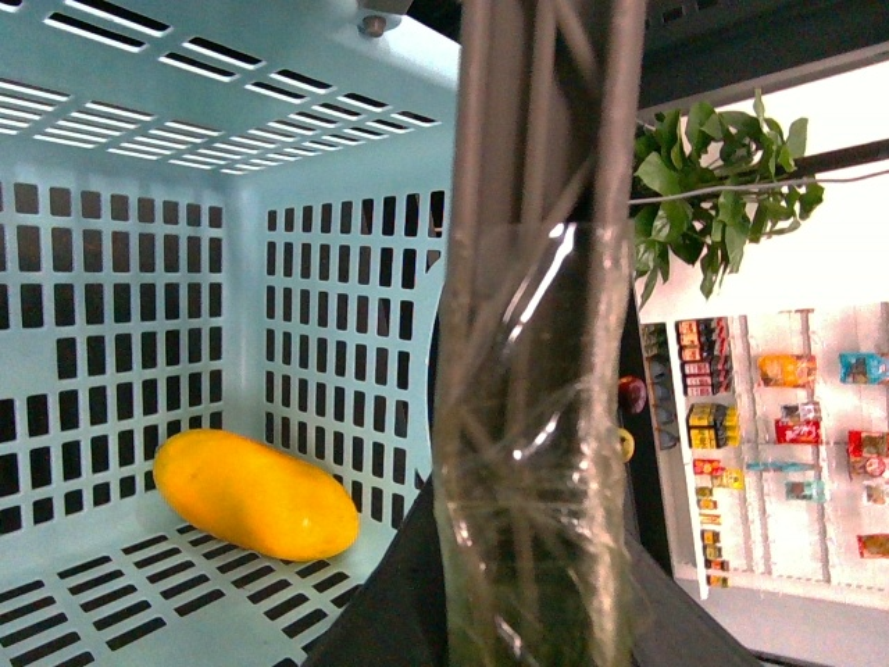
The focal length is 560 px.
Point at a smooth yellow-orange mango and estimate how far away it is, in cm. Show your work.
Pixel: (253, 492)
Opposite edges: (156, 456), (355, 538)
Apparent size = √((355 − 156)² + (538 − 456)²) = 215 px
Physical size ≈ 12.4 cm
Depth = focal length × physical size / apparent size = 560 × 12.4 / 215 = 32.3 cm
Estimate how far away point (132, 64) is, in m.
0.180
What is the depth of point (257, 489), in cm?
30.1
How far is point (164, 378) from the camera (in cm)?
33.0
